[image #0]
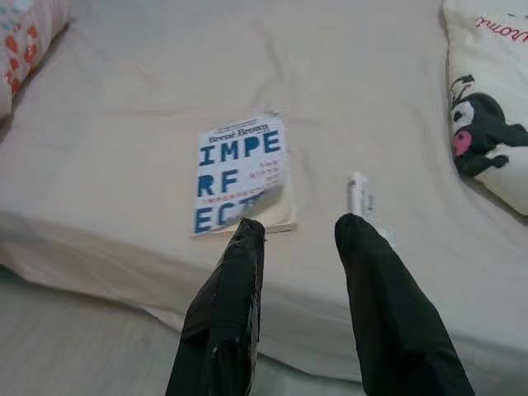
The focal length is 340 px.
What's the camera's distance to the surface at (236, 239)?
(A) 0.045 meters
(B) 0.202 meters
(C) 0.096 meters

C

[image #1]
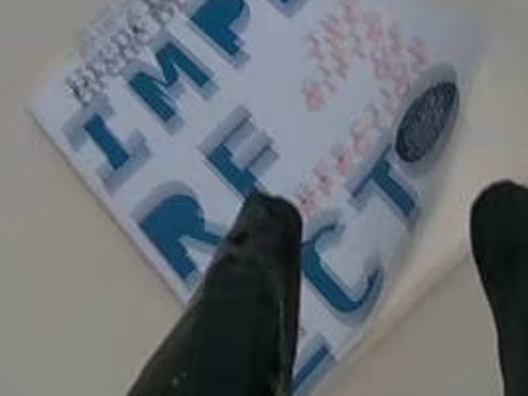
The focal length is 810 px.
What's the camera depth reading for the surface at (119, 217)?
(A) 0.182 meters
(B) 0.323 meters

B

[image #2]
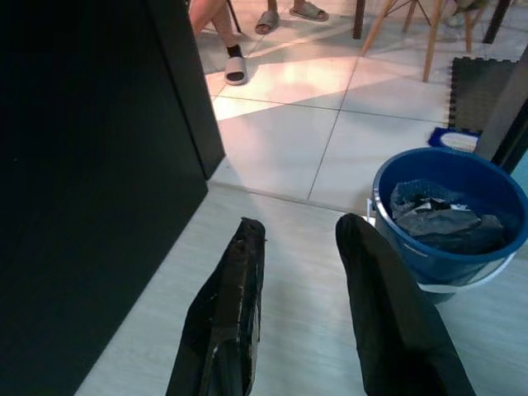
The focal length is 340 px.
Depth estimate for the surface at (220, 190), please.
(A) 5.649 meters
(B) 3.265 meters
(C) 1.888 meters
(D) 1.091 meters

D

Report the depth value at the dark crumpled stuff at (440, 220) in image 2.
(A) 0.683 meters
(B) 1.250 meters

A

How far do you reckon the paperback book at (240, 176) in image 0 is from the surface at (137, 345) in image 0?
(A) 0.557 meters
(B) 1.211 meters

A

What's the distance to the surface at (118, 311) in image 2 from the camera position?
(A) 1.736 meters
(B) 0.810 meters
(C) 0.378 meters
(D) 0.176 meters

B

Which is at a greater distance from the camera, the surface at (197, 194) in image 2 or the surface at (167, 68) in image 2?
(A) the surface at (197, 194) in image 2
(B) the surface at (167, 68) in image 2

A

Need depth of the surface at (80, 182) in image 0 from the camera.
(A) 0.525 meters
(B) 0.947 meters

A

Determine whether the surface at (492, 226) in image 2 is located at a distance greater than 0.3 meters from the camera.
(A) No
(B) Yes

B

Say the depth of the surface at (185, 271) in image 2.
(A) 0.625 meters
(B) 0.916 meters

B

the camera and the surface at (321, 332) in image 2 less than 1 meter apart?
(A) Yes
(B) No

A

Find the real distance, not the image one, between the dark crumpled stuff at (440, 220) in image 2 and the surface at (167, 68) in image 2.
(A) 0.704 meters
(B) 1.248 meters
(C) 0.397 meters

A

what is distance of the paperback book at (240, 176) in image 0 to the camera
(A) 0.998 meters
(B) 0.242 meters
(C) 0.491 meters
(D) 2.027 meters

C

